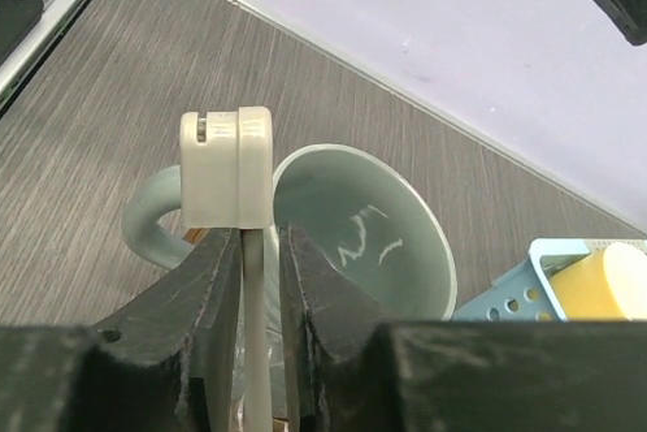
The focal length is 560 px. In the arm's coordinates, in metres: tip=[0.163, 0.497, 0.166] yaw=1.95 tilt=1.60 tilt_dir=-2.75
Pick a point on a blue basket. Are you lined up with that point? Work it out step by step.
Blue basket: pixel (521, 299)
Spot straight below the gripper: (93, 401)
Gap right in the picture ≈ 0.216 m
Gap up in the picture ≈ 0.072 m
Picture right, in the arm's axes = (cos(yaw), sin(yaw)) = (cos(1.95), sin(1.95)) = (-0.370, 0.929)
Picture up, in the arm's axes = (-sin(yaw), cos(yaw)) = (-0.929, -0.370)
Move = gap right · picture right + gap up · picture up = 0.216 · (-0.370, 0.929) + 0.072 · (-0.929, -0.370) = (-0.147, 0.174) m
Goal = tip + move = (0.163, 0.497) + (-0.147, 0.174) = (0.016, 0.671) m
Distance to move = √((-0.147)² + 0.174²) = 0.228 m
Lined up (within 0.02 m)? 0.228 ≥ 0.02, so no
